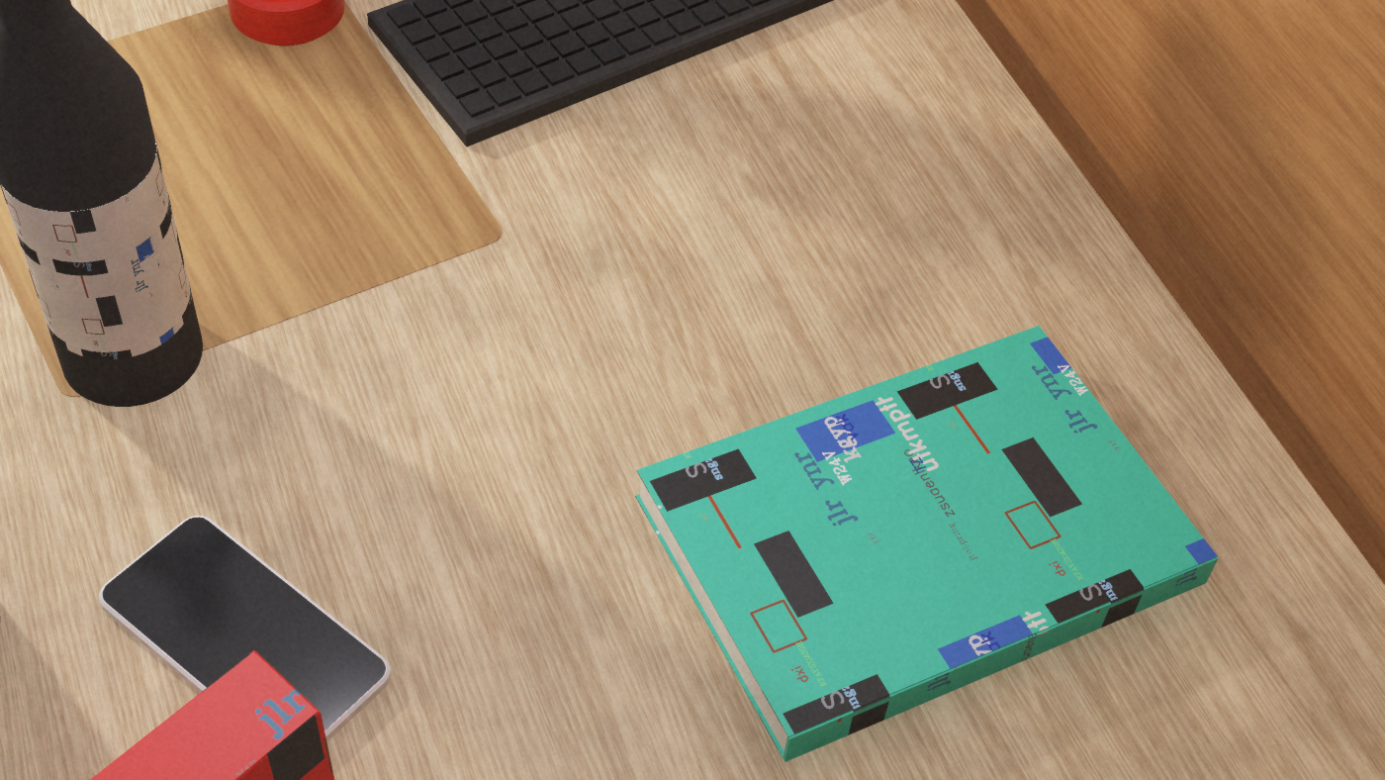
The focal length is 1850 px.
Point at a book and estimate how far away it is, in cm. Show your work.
Location: (917, 536)
Edge pixels: (704, 618), (1126, 439)
Apparent span = sqrt((1126 - 704)^2 + (618 - 439)^2) = 458 px
Actual span ≈ 25.0 cm
Distance from the camera = focal length * actual span / apparent span = 1850 * 25.0 / 458 = 101.0 cm
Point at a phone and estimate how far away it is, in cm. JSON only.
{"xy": [236, 613], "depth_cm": 91.2}
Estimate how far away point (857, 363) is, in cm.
104.4
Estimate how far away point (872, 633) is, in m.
0.906
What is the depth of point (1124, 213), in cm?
118.3
